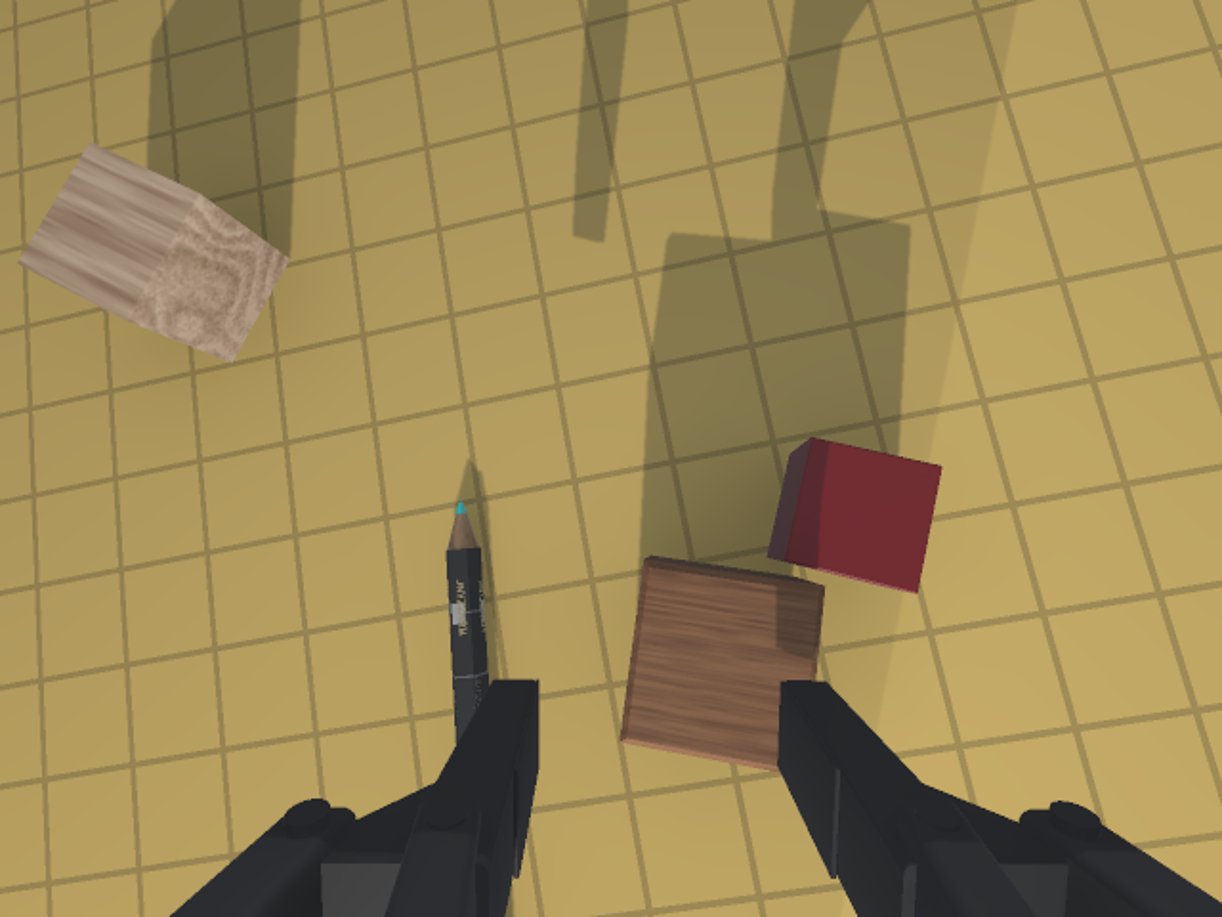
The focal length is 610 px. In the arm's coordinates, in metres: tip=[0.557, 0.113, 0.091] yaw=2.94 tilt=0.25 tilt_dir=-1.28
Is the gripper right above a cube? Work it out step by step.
Cube: pixel (716, 658)
Going straight down, the gripper lands at: (661, 704)
Error right in the picture ≈ 0.010 m
Error up in the picture ≈ 0.009 m
Picture right, in the arm's axes = (cos(yaw), sin(yaw)) = (cos(2.94), sin(2.94)) = (-0.980, 0.200)
Picture up, in the arm's axes = (-sin(yaw), cos(yaw)) = (-0.200, -0.980)
Move = error right * picture right + error up * picture up = 0.010 * (-0.980, 0.200) + 0.009 * (-0.200, -0.980) = (-0.012, -0.007) m
Target = tip + move = (0.557, 0.113) + (-0.012, -0.007) = (0.545, 0.106) m
Distance to move = sqrt((-0.012)^2 + (-0.007)^2) = 0.014 m
Lined up (within 0.02 m)? 0.014 < 0.02, so yes
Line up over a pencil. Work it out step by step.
Pencil: pixel (466, 621)
Going straight down, the gripper lands at: (661, 704)
Error right in the picture ≈ -0.049 m
Error up in the picture ≈ 0.011 m
Picture right, in the arm's axes = (cos(yaw), sin(yaw)) = (cos(2.94), sin(2.94)) = (-0.980, 0.200)
Picture up, in the arm's axes = (-sin(yaw), cos(yaw)) = (-0.200, -0.980)
Move = error right * picture right + error up * picture up = -0.049 * (-0.980, 0.200) + 0.011 * (-0.200, -0.980) = (0.046, -0.021) m
Target = tip + move = (0.557, 0.113) + (0.046, -0.021) = (0.603, 0.092) m
Distance to move = sqrt(0.046^2 + (-0.021)^2) = 0.051 m
Lined up already (within 0.02 m)? 0.051 >= 0.02, so no
